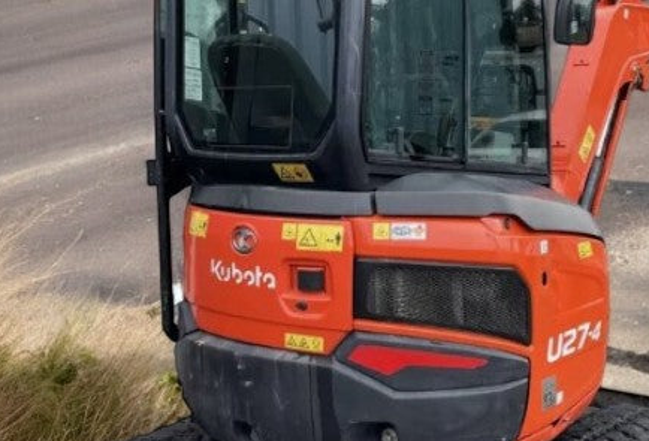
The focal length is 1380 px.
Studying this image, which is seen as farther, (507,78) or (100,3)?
(100,3)

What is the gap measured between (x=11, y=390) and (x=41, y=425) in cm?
19

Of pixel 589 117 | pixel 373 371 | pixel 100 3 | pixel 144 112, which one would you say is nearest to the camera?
pixel 373 371

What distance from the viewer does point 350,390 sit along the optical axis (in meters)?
4.44

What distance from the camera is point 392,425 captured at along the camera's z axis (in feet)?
14.6

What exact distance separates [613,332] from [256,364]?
4.07 metres

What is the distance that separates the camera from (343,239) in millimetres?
4425

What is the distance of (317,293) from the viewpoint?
4.49 metres

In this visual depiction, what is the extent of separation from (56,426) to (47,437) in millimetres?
55

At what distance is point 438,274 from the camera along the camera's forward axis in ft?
14.7

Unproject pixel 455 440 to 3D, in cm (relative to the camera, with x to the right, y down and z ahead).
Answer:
(43, 72, 449)

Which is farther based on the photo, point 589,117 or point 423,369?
point 589,117

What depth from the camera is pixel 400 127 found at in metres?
4.53

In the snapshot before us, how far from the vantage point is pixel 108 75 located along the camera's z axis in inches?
533

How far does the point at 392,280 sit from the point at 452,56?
80 cm

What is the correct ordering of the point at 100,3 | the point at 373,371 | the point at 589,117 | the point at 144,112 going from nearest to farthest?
the point at 373,371
the point at 589,117
the point at 144,112
the point at 100,3

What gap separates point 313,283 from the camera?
449 cm

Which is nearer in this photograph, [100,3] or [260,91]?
[260,91]

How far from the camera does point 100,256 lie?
30.8 ft

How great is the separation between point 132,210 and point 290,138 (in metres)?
5.93

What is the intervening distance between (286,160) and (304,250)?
11.6 inches

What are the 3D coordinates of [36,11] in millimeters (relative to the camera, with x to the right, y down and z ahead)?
(-3209, -2338, 15836)

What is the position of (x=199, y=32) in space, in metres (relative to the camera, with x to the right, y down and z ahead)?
(-0.42, -0.64, 4.79)
